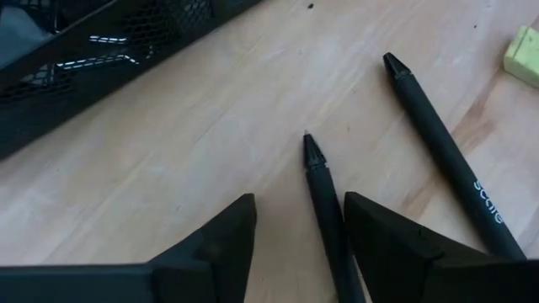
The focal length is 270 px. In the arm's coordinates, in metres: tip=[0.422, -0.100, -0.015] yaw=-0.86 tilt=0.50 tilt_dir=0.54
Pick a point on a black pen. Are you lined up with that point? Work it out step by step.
Black pen: pixel (480, 209)
Spot straight below the gripper: (296, 201)
Error right in the image ≈ 0.068 m
Error up in the image ≈ -0.003 m
Image right, in the arm's axes = (cos(yaw), sin(yaw)) = (cos(-0.86), sin(-0.86)) = (0.652, -0.758)
Image up, in the arm's axes = (-sin(yaw), cos(yaw)) = (0.758, 0.652)
Move = error right * image right + error up * image up = 0.068 * (0.652, -0.758) + (-0.003) * (0.758, 0.652) = (0.042, -0.054) m
Goal = tip + move = (0.422, -0.100) + (0.042, -0.054) = (0.464, -0.154) m
Length of the move = sqrt(0.042^2 + (-0.054)^2) = 0.068 m
Lined up (within 0.02 m)? 0.068 >= 0.02, so no
